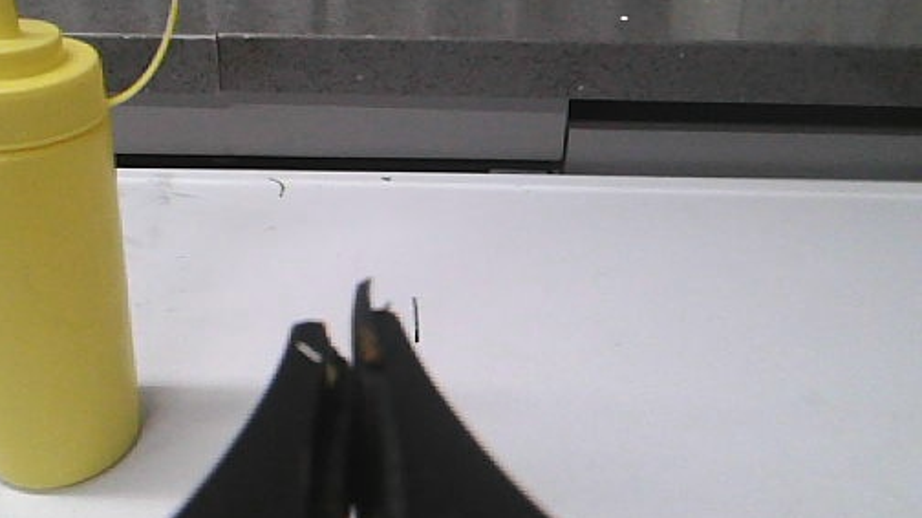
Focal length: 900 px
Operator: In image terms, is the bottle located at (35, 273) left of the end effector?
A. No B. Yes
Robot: B
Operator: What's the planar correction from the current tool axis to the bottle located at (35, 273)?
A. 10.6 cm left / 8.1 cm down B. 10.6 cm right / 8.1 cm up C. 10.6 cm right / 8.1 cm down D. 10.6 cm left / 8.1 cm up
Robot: A
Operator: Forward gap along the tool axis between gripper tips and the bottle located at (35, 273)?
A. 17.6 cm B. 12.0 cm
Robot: A
